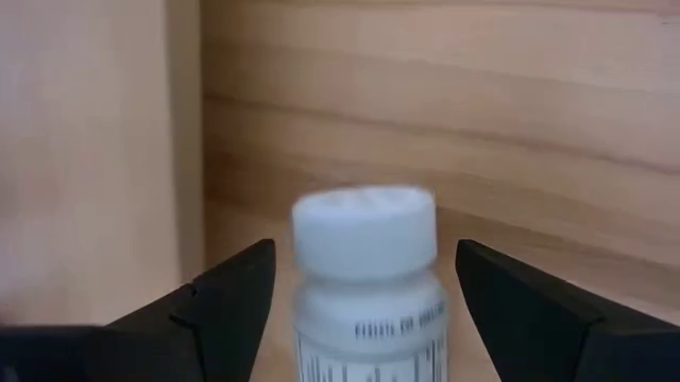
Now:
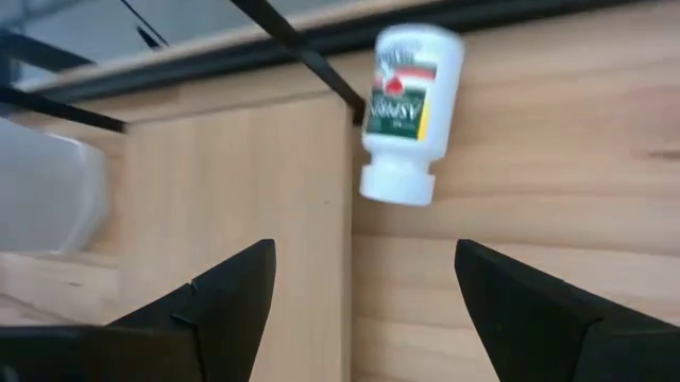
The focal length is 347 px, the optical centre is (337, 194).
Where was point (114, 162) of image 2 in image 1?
out of view
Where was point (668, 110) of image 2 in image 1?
out of view
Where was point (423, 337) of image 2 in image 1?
[353, 36]
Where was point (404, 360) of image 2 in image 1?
[316, 81]
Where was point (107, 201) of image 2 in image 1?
out of view
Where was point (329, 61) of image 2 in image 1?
out of view
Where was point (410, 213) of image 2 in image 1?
out of view
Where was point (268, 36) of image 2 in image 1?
out of view
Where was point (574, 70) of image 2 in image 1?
out of view
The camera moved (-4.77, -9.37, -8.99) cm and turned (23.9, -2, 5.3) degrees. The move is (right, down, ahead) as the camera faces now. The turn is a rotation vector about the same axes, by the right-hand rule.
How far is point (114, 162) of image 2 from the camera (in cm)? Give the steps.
In image 1: out of view, so can't triangulate
Estimated depth ≈ 36.1 cm
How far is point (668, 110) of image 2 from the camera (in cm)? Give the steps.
In image 1: out of view, so can't triangulate
Estimated depth ≈ 17.8 cm
